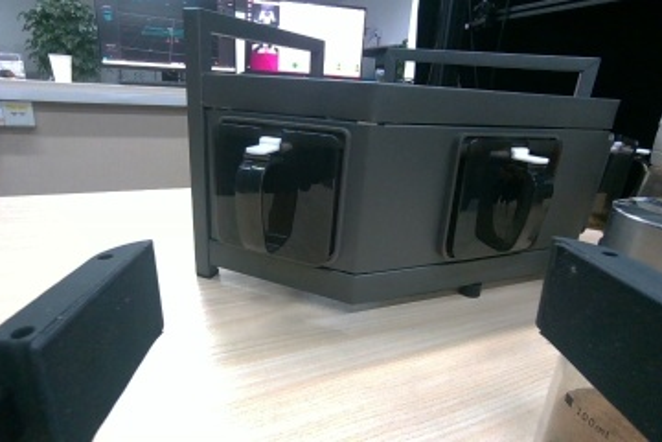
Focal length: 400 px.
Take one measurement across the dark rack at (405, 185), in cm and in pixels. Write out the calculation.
Actual size ≈ 29.6 cm
Edges: (190, 146), (594, 194)
Size in the image = √((594 − 190)² + (194 − 146)²) = 407 px
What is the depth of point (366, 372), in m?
0.196
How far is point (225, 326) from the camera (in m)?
0.228
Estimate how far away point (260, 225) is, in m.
0.209
